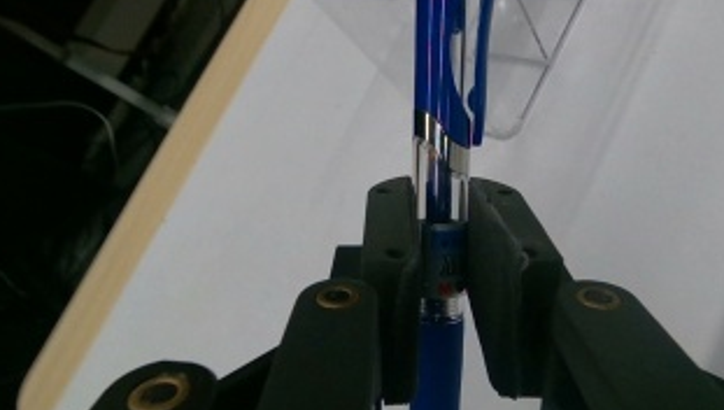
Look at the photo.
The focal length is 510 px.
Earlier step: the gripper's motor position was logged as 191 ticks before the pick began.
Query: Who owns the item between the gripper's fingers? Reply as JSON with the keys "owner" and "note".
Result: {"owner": null, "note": "The photo doesn't show who owns it, so I can't tell."}
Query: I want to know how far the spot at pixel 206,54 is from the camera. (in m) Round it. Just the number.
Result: 1.62
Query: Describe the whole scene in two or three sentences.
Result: A dark two-fingered gripper is holding a blue pen upright in the view, above a white surface with a light wood-coloured edge. A clear, see-through plastic object lies on the surface behind the pen. The area beyond the edge on the left is dark, with a thin cable visible.
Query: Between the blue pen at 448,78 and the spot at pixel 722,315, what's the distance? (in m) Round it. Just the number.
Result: 0.14
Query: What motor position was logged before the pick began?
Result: 191 ticks
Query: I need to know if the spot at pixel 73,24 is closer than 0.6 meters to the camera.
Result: no
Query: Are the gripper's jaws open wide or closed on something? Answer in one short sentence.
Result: The jaws are closed on something held between them.
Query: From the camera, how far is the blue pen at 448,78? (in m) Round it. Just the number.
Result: 0.09
